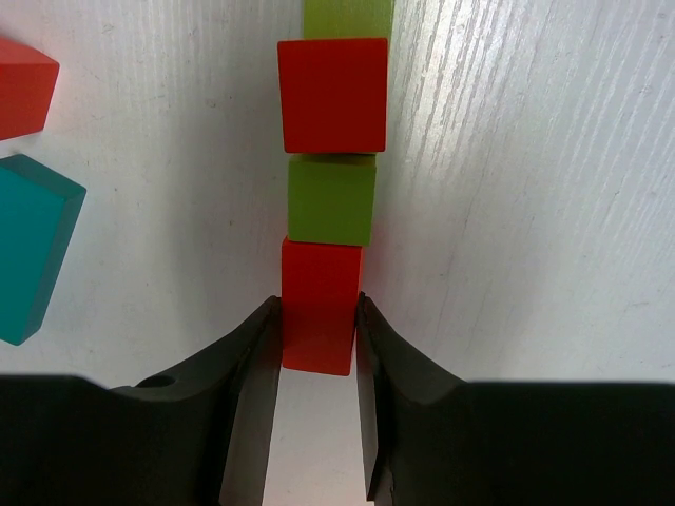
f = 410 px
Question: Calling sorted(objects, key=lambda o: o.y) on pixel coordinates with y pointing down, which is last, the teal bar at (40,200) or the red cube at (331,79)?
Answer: the teal bar

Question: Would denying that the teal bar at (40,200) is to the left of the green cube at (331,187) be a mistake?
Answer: yes

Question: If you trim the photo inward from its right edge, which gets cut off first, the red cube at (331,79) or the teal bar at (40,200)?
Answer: the red cube

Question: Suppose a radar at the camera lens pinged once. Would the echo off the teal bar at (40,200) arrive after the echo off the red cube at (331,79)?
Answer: yes

